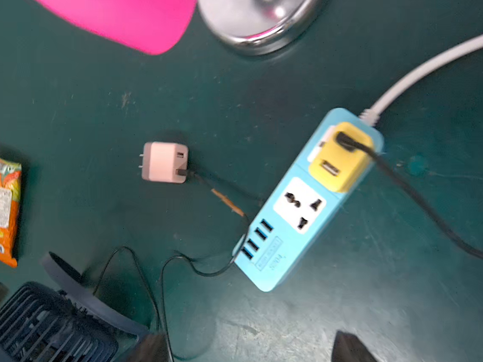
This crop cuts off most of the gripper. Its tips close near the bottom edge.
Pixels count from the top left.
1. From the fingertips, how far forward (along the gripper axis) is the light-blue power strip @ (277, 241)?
14.5 centimetres.
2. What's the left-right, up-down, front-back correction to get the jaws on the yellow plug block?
Right: 6.3 centimetres; up: 1.5 centimetres; forward: 11.4 centimetres.
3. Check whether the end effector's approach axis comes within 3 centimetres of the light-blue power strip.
No.
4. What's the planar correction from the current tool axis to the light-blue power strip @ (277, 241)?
Right: 3.2 centimetres; down: 6.3 centimetres.
